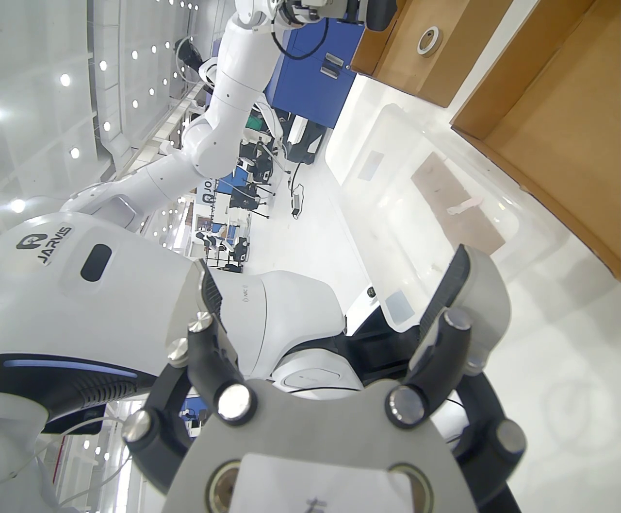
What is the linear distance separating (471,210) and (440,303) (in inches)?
11.83

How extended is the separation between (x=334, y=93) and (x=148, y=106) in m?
5.572

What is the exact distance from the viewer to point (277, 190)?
3.557m

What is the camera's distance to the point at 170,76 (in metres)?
5.146

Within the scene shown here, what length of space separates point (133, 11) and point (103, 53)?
1.097 m

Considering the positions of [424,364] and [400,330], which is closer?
[424,364]

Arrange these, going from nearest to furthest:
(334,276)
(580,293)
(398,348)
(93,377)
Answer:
(580,293)
(93,377)
(398,348)
(334,276)

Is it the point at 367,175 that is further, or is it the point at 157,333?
the point at 367,175

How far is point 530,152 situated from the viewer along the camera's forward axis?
0.264 metres

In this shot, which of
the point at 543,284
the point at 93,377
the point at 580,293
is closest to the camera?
the point at 580,293

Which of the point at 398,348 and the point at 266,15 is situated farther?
the point at 398,348

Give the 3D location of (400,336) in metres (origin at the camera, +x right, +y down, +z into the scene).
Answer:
(0.314, 0.347, 0.898)

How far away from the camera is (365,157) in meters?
0.431

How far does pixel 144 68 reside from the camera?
4.328 m

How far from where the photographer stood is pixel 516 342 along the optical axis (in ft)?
0.839

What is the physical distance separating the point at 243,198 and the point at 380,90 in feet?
11.861

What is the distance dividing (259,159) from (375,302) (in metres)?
3.138

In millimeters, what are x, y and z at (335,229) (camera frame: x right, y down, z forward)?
(145, -145, 1971)

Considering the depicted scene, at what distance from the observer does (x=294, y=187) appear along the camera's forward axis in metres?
3.016

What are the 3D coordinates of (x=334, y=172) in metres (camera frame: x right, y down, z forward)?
(0.046, -0.219, 0.691)

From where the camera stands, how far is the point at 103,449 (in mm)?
2974

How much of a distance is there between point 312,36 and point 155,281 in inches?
56.88

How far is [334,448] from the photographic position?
51 millimetres
